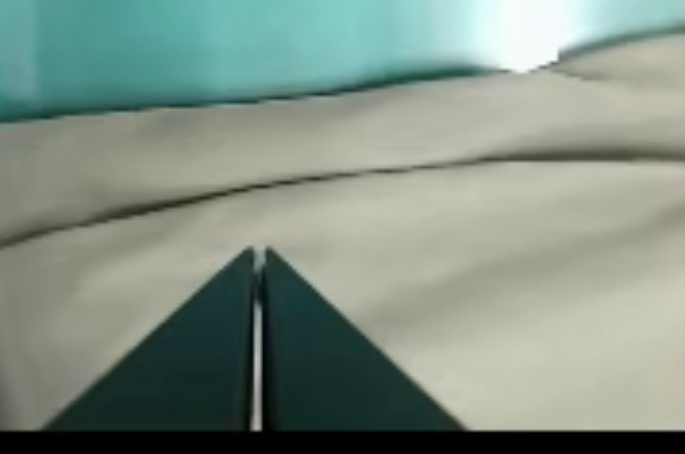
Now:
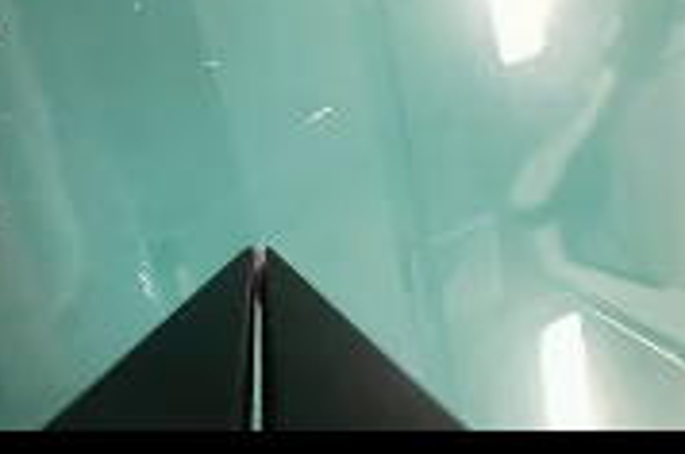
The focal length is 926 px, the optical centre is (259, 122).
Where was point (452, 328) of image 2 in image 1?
out of view
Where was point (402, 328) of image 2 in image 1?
out of view
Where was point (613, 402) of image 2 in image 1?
out of view
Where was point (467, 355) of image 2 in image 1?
out of view
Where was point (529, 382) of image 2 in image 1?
out of view
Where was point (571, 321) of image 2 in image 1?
out of view
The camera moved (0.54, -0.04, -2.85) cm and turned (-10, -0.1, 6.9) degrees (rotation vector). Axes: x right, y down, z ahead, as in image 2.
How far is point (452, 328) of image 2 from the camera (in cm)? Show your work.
In image 1: out of view, so can't triangulate
Depth by eye ≈ 42.1 cm
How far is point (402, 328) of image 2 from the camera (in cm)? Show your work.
In image 1: out of view, so can't triangulate
Depth by eye ≈ 40.7 cm
